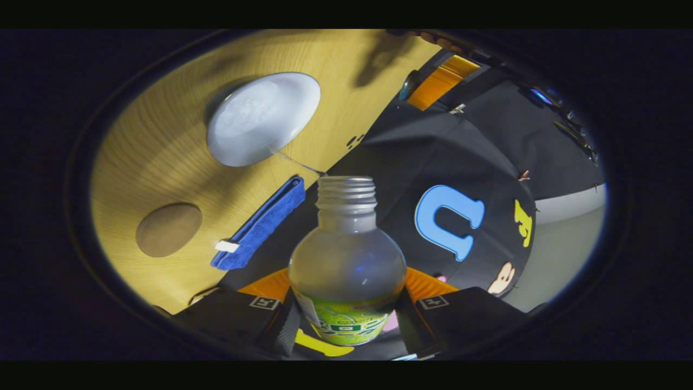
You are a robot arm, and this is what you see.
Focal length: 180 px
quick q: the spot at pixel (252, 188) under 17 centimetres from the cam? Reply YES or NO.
NO
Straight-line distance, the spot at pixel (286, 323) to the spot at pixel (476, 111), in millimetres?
~799 millimetres
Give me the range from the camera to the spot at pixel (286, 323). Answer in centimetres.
I'd say 6.2 centimetres.
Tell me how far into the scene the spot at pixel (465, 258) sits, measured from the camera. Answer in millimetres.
495 millimetres, roughly.
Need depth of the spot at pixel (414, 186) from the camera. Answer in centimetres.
I'd estimate 56.3 centimetres.
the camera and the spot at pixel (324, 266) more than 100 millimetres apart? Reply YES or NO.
NO
